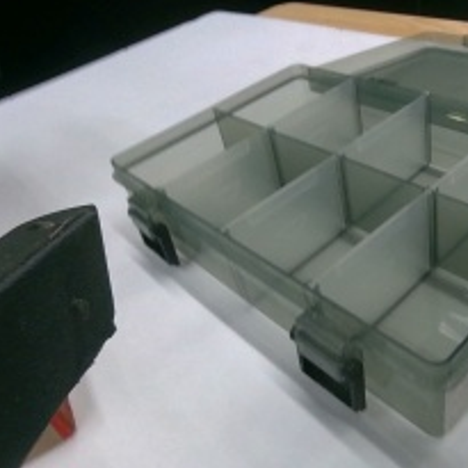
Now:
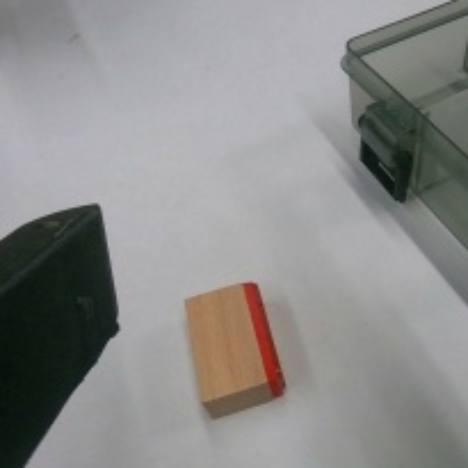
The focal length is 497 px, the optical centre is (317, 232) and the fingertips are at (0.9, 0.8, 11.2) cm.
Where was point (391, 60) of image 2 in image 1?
[155, 168]
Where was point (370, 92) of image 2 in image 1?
[132, 190]
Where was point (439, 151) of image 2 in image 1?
[185, 220]
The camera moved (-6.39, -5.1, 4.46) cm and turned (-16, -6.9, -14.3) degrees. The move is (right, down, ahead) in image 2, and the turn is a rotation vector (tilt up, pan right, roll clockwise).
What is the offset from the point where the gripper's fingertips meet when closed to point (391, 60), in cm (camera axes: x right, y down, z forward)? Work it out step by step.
Same point in image 1: (155, 168)
Lens distortion: small
Without the rotation = (155, 168) rotated by (16, 6.9, 14.3) degrees = (247, -11)
Parallax in x = 247 - 391 = -144 px
Pixels from centre = 247 - 317 = -70 px
Depth = (focal length * move right - pixels from centre * move ahead) / parallax = (497 * (-6.39) - (-70) * 4.46) / (-144) = (-3175.83 - (-312.2)) / (-144) = -2863.63 / (-144) = 19.9 cm
Right of the camera = (x - centre x) * depth / focal length = (391 - 317) * 19.9 / 497 = 3.0 cm
Down from the camera = (y - centre y) * depth / focal length = (60 - 232) * 19.9 / 497 = -6.9 cm
Offset = (right, down, depth) - fingertips = (3.0, -6.9, 19.9) - (0.9, 0.8, 11.2) = (2.1, -7.7, 8.7) cm
Between the fingers? no
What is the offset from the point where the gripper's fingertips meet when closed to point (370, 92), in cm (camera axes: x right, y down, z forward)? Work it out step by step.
Same point in image 1: (132, 190)
Lens distortion: small
Without the rotation = (132, 190) rotated by (16, 6.9, 14.3) degrees = (220, 8)
Parallax in x = 220 - 370 = -150 px
Pixels from centre = 220 - 317 = -97 px
Depth = (focal length * move right - pixels from centre * move ahead) / parallax = (497 * (-6.39) - (-97) * 4.46) / (-150) = (-3175.83 - (-432.62)) / (-150) = -2743.21 / (-150) = 18.3 cm
Right of the camera = (x - centre x) * depth / focal length = (370 - 317) * 18.3 / 497 = 2.0 cm
Down from the camera = (y - centre y) * depth / focal length = (92 - 232) * 18.3 / 497 = -5.2 cm
Offset = (right, down, depth) - fingertips = (2.0, -5.2, 18.3) - (0.9, 0.8, 11.2) = (1.1, -6.0, 7.1) cm
Between the fingers? no
